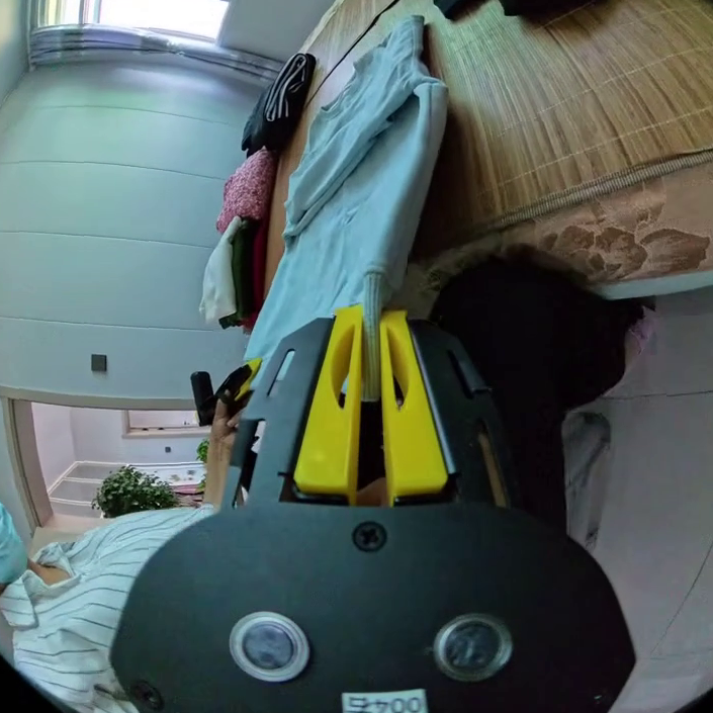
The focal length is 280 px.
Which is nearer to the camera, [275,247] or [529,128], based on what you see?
[529,128]

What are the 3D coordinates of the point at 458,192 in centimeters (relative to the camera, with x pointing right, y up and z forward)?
(10.6, 17.0, 25.1)

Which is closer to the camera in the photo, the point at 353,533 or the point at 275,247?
the point at 353,533

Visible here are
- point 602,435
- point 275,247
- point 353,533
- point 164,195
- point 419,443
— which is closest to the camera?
point 353,533

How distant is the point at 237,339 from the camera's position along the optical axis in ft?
5.59

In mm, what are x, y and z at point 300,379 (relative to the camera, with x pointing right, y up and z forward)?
(-17, -7, 87)

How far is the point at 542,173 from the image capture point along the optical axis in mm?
171

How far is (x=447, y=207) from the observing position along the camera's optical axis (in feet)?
0.87

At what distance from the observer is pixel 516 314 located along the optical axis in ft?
0.75

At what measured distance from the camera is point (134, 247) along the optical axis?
4.323ft

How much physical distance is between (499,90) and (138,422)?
5140mm

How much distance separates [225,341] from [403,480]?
1.81 m

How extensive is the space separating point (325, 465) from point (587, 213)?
250 millimetres

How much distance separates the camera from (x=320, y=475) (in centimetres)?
6.5

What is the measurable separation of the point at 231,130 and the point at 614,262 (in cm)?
242.6

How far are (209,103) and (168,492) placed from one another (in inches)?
142.95

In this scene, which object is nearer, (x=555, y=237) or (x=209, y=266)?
(x=555, y=237)

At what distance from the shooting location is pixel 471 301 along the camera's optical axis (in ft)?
0.83

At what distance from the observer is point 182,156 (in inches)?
55.65

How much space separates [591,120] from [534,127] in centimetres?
5.7

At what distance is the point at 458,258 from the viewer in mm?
274

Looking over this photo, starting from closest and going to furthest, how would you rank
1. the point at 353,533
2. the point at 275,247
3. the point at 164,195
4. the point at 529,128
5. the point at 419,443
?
the point at 353,533 < the point at 419,443 < the point at 529,128 < the point at 275,247 < the point at 164,195

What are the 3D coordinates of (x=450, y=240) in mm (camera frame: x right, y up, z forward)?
(97, 120, 265)
